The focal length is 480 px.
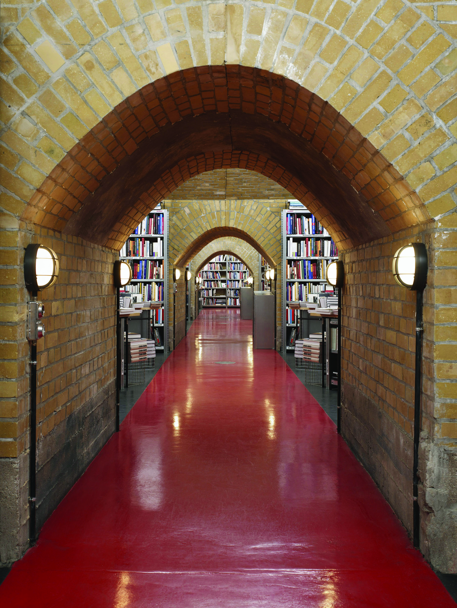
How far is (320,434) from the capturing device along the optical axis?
14.5 feet

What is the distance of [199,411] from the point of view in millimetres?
5223

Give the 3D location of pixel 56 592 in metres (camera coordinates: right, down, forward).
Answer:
(-0.76, 1.28, 2.11)

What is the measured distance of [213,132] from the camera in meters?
3.72

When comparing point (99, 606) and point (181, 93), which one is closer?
point (99, 606)

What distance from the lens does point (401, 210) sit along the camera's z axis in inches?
104

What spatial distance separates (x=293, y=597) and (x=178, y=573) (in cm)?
55

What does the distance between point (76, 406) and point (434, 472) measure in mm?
2339

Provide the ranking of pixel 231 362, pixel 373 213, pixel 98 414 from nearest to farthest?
1. pixel 373 213
2. pixel 98 414
3. pixel 231 362

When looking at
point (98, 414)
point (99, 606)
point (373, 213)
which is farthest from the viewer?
point (98, 414)

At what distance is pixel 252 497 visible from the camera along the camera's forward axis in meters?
3.10

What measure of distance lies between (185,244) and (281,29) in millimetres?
7746

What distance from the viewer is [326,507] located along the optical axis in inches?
117

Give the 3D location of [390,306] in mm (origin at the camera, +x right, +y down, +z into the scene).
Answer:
(1026, 17, 3031)

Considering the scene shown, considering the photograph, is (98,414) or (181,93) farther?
(98,414)

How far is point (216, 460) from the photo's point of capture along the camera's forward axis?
376 centimetres

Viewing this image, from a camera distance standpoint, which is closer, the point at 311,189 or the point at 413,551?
the point at 413,551

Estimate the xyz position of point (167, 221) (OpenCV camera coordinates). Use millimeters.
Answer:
(-1219, -1658, 9602)

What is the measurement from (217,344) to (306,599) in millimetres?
9262

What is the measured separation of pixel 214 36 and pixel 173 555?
2.64 metres

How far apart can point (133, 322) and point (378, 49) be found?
7.56 m

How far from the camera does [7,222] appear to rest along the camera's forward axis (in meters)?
2.40

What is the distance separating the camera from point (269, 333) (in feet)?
34.6
